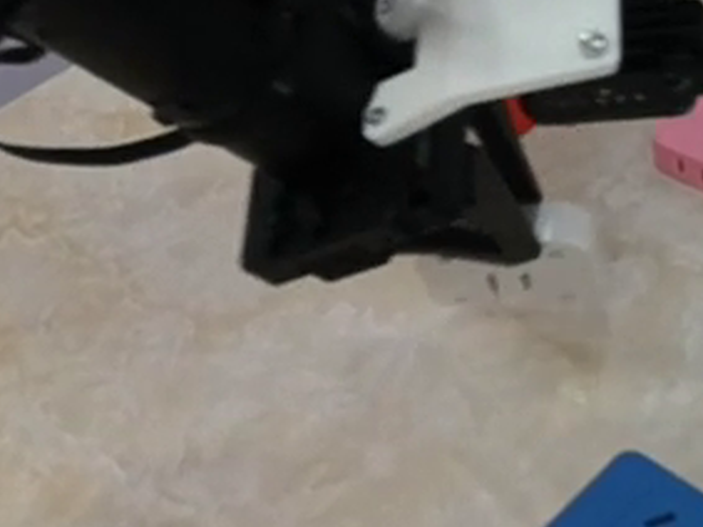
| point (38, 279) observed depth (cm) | 60.9 |
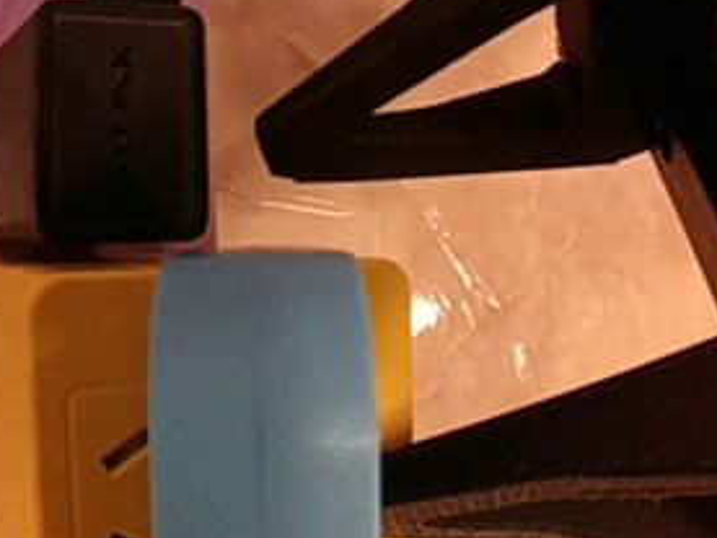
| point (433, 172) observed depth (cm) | 16.4 |
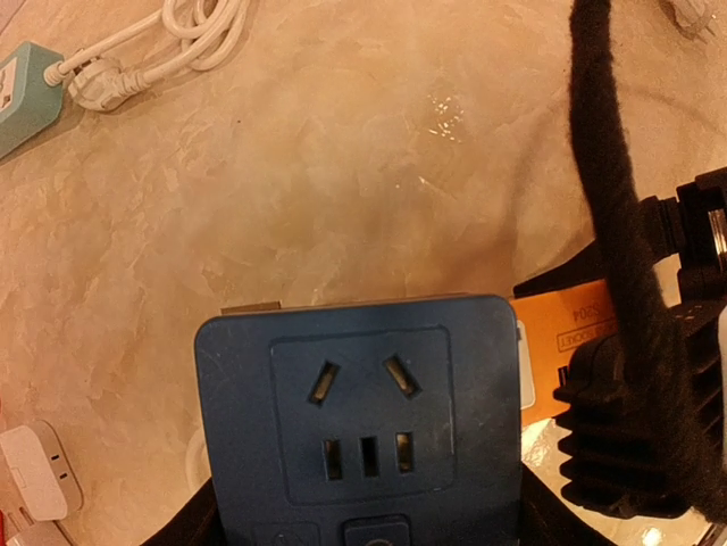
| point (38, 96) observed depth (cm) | 16.3 |
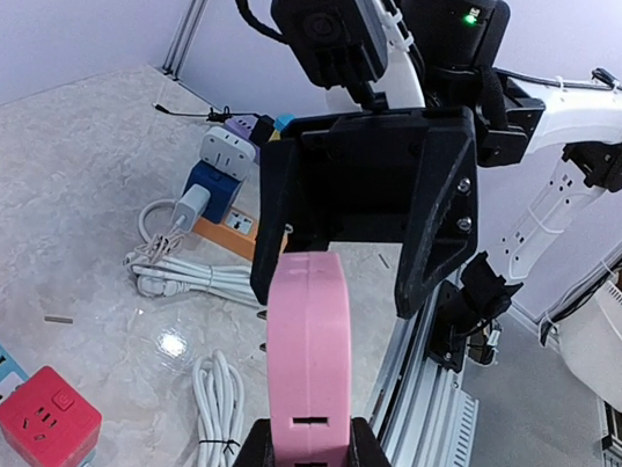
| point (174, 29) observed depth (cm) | 79.8 |
